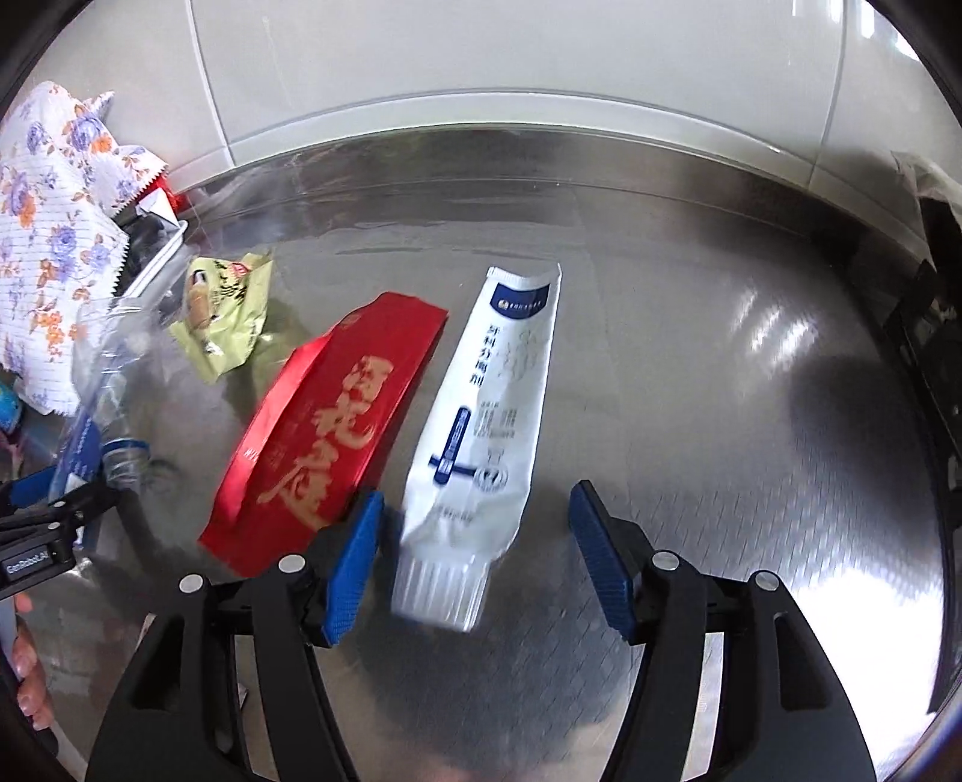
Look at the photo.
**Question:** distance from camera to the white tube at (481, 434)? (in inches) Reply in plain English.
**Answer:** In camera coordinates, the white tube at (481, 434) has a depth of 5.2 inches.

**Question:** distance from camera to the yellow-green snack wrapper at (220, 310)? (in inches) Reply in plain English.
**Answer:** In camera coordinates, the yellow-green snack wrapper at (220, 310) has a depth of 5.8 inches.

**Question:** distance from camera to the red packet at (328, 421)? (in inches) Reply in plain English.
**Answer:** In camera coordinates, the red packet at (328, 421) has a depth of 5.2 inches.

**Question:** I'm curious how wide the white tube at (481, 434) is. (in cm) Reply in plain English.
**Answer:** The breadth of the white tube at (481, 434) is about 4.1 centimeters.

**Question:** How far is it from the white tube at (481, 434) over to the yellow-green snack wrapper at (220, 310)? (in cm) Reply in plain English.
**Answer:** The distance from the white tube at (481, 434) to the yellow-green snack wrapper at (220, 310) is 14.2 centimeters.

